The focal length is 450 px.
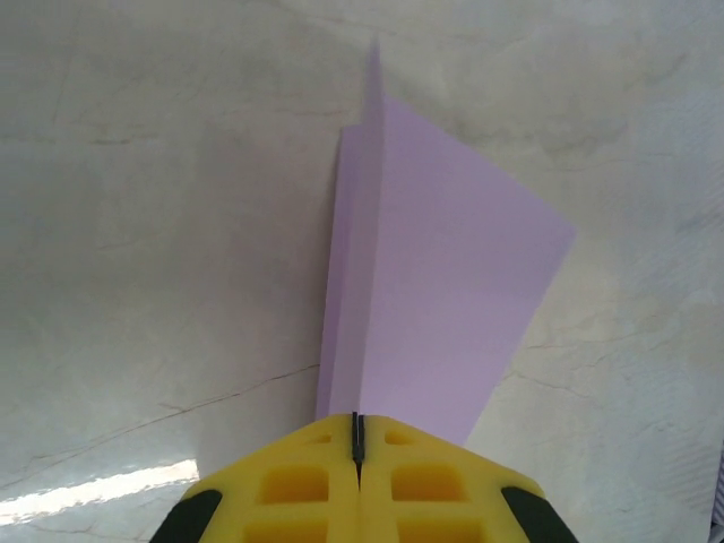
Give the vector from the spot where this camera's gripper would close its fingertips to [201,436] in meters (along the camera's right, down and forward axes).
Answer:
(-0.050, 0.017, 0.048)

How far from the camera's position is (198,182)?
130 millimetres

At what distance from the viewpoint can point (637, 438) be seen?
344mm

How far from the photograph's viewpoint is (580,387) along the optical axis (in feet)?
0.917

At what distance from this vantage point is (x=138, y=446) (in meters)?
0.130

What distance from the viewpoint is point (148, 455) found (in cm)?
13.1

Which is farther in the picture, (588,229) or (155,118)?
(588,229)

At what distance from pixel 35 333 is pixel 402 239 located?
0.407ft

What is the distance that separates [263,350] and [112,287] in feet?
0.165

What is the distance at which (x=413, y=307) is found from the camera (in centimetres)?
18.7

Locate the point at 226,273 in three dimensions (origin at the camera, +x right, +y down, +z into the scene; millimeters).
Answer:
(-40, 0, 139)

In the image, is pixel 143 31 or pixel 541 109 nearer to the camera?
pixel 143 31

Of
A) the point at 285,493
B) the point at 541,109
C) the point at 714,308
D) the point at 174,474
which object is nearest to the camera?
the point at 285,493

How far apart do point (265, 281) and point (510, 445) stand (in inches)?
6.89

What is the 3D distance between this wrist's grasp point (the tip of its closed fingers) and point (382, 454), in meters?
0.020

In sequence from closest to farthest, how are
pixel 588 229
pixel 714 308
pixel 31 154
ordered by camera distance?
pixel 31 154
pixel 588 229
pixel 714 308

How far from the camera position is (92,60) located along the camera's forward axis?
0.112 m

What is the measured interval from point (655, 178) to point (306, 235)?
0.279 m

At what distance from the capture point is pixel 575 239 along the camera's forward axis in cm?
25.5

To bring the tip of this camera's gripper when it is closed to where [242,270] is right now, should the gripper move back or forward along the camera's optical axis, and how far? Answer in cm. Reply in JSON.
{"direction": "forward", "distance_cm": 4.9}

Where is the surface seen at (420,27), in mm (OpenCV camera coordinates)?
(25, -95, 171)

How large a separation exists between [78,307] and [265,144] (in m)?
0.071

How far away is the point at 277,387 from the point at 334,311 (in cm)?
3.3

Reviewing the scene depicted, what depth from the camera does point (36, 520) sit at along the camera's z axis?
0.117 meters

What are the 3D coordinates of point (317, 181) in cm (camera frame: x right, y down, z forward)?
(-1.3, -3.2, 15.4)

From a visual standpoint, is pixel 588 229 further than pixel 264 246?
Yes

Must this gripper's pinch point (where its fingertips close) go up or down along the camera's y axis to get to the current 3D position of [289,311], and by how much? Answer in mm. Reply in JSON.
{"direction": "up", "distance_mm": 22}
